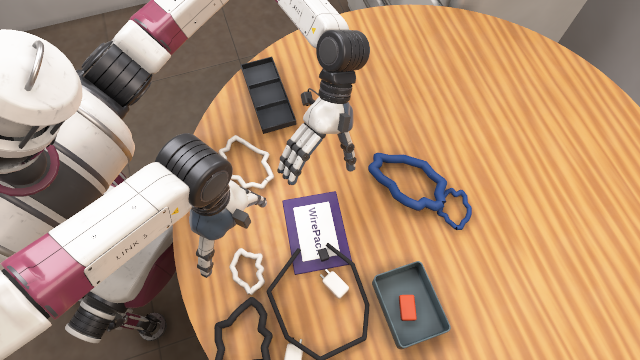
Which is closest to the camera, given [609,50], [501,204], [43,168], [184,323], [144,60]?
[43,168]

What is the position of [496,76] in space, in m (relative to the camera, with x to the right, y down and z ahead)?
(0.483, -0.283, 1.184)

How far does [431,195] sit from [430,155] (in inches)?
4.29

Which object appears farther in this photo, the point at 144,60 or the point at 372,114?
the point at 372,114

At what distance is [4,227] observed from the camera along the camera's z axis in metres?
0.626

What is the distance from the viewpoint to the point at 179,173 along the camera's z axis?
1.662ft

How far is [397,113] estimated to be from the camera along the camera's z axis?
1.131 m

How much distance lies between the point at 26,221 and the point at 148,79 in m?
0.331

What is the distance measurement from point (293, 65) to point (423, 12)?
0.431m

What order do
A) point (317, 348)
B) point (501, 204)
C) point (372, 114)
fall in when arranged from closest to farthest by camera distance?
point (317, 348) → point (501, 204) → point (372, 114)

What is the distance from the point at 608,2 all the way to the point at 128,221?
2055 mm

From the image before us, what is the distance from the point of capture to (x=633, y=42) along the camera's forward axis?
171.5cm

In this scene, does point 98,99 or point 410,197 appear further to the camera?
point 410,197

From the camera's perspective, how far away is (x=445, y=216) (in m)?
0.991

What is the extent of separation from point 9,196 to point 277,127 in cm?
60.1

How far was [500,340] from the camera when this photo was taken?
889 millimetres

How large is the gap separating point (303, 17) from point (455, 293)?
64.3cm

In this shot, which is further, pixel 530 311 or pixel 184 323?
pixel 184 323

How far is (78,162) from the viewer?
2.271 ft

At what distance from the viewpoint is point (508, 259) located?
96.3 centimetres

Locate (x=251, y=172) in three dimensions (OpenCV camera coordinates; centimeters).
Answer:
(-16.7, -1.8, 105.5)

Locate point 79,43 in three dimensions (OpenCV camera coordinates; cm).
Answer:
(-120.7, -68.5, 217.2)

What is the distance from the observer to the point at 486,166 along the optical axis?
1064 millimetres
